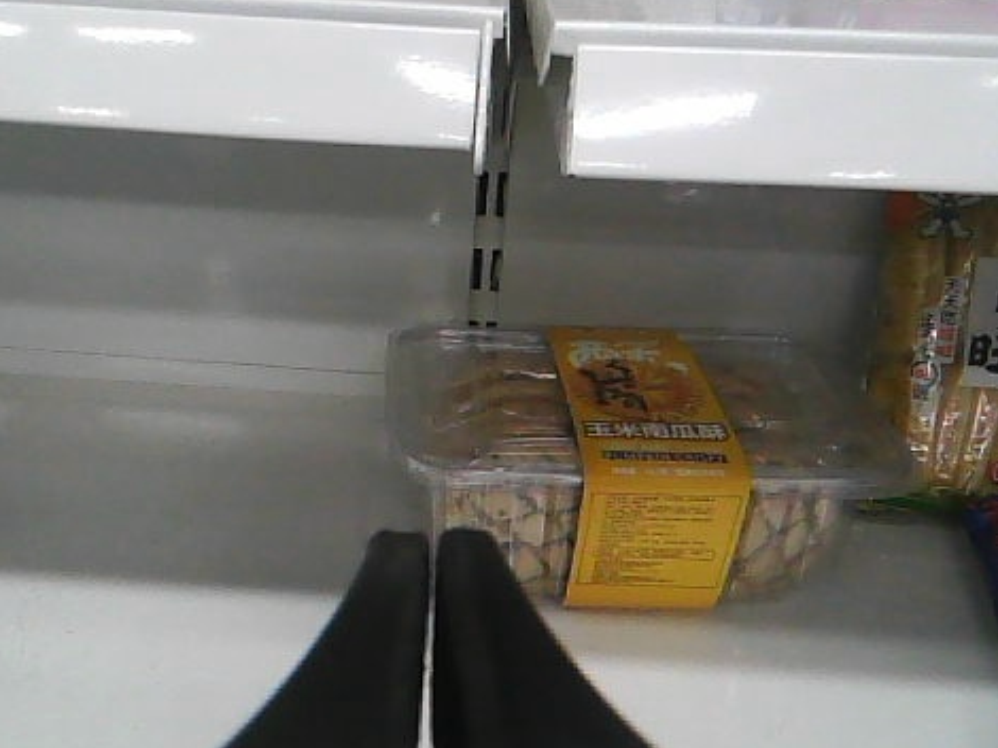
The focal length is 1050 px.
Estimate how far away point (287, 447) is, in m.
0.635
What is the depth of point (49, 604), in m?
0.502
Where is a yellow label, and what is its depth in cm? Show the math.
Pixel: (663, 464)
Edge pixels: (584, 471), (745, 459)
Span in the image = √((745 - 584)² + (471 - 459)²) = 161 px
Real span ≈ 7.2 cm
Depth = focal length · real span / span in the image = 1050 · 7.2 / 161 = 47.0 cm
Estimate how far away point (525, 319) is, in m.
0.666
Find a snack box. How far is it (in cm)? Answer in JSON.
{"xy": [480, 421], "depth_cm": 49.8}
